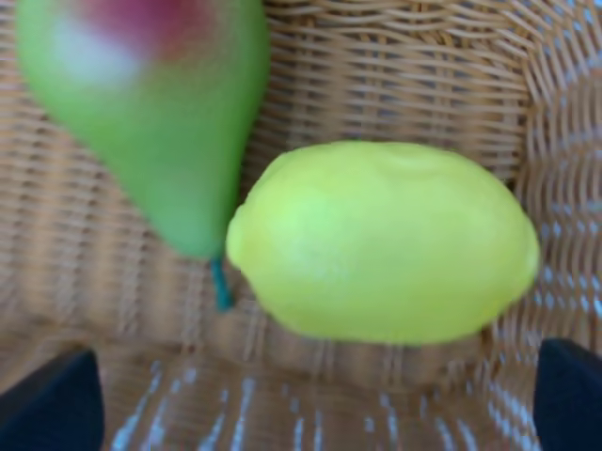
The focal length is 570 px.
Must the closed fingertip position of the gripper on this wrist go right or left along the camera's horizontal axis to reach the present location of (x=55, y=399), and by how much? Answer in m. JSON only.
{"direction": "left", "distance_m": 0.043}

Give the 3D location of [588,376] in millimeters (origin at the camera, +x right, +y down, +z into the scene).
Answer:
(48, 25, 97)

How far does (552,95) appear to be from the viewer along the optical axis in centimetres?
20.5

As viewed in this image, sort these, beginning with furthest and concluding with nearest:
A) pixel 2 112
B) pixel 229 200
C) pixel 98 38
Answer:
1. pixel 2 112
2. pixel 229 200
3. pixel 98 38

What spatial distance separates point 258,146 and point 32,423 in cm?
14.6

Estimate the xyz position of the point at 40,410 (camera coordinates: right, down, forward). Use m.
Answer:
(-0.041, 0.029, 0.091)

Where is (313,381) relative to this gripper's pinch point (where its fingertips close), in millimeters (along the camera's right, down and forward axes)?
(1, 28, 94)

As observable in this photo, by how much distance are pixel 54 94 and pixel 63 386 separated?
0.295ft

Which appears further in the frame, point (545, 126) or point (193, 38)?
point (545, 126)

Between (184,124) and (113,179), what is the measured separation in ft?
0.237

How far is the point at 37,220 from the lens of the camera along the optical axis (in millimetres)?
223

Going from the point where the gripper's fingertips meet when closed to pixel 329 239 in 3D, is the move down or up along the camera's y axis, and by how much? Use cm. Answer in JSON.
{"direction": "up", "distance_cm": 2.7}

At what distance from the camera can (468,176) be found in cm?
16.4

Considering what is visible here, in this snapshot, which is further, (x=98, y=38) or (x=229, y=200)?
(x=229, y=200)

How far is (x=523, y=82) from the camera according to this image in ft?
0.718

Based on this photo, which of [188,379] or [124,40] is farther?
[188,379]

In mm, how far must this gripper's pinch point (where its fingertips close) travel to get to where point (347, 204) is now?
54

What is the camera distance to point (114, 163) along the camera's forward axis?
0.173 metres

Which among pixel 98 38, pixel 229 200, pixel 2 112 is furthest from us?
pixel 2 112

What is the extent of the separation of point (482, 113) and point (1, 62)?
185 mm

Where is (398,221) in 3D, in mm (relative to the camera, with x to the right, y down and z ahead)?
(26, -2, 157)

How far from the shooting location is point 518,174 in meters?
0.218

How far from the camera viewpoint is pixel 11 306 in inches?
8.76

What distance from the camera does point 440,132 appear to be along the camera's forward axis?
21.9 centimetres

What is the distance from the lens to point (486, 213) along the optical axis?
0.160m

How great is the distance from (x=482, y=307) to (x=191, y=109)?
0.331 ft

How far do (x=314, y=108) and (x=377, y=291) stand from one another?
0.289ft
